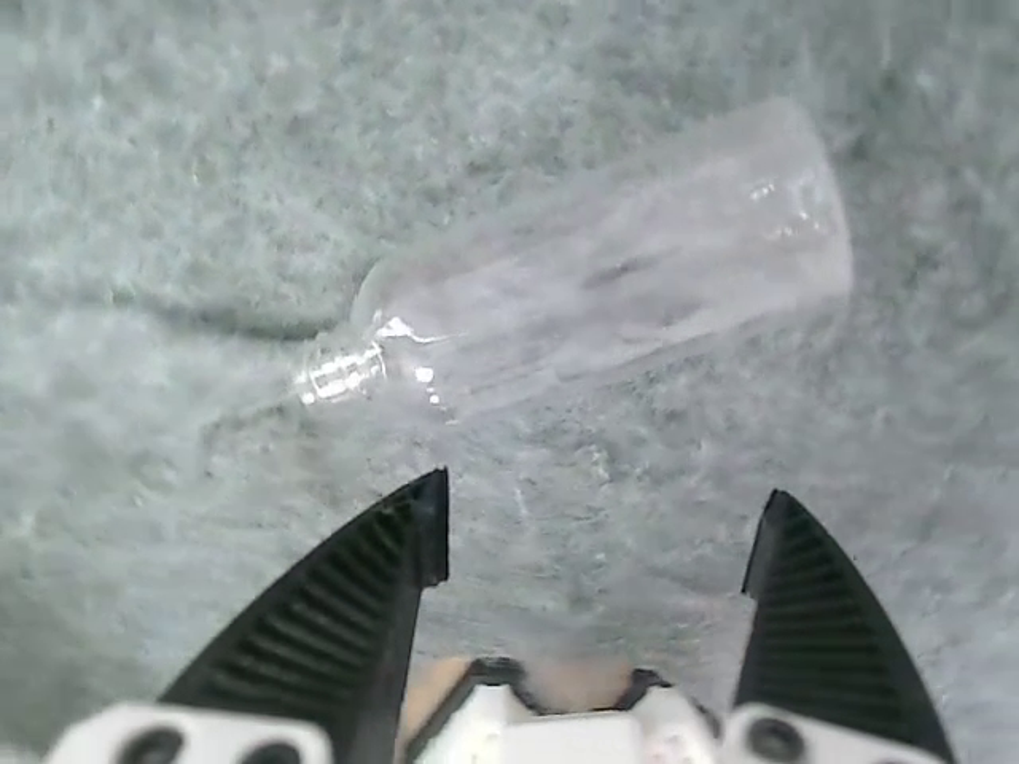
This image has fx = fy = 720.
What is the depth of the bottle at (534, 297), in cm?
17.1
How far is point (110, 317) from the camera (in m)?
0.177
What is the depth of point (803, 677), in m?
0.086
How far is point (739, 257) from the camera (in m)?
0.167
